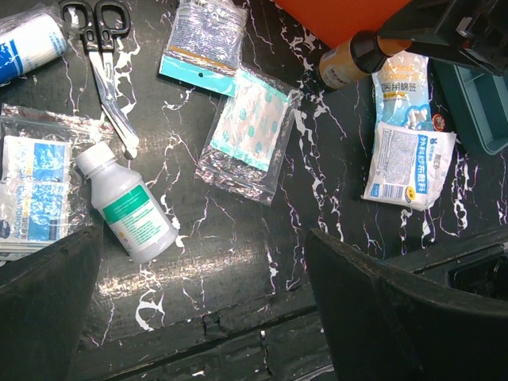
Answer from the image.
Q: Suppose you stand behind the camera facing the same way. Which shoulder, left or right, is the white packet near column 413, row 152 farther from?
A: left
Q: If the robot grabbed at the view's centre and missed the white packet near column 413, row 152, which way should the next attempt move, right or left?
A: right
